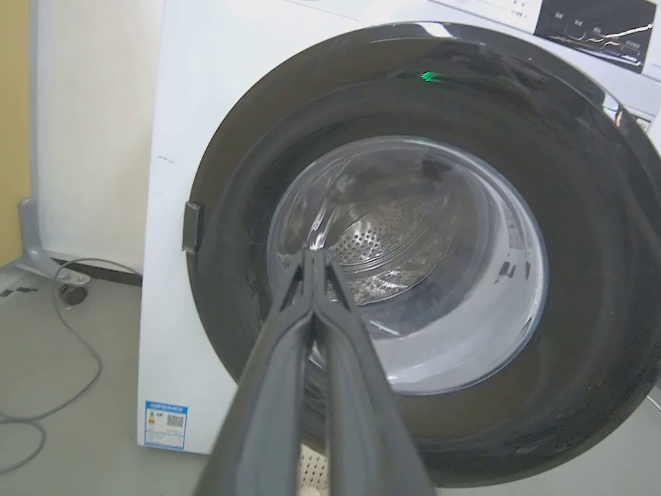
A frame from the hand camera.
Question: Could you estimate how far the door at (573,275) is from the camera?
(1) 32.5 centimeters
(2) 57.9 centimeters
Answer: 1

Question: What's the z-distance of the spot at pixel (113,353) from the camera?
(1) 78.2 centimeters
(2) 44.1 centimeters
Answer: 1

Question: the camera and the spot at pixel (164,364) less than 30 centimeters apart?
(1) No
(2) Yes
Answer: 1

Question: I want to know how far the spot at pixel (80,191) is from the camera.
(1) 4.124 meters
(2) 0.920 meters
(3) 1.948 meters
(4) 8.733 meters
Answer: 2

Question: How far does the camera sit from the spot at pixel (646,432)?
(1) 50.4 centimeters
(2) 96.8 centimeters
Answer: 2

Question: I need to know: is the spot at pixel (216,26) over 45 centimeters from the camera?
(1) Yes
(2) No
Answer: 2

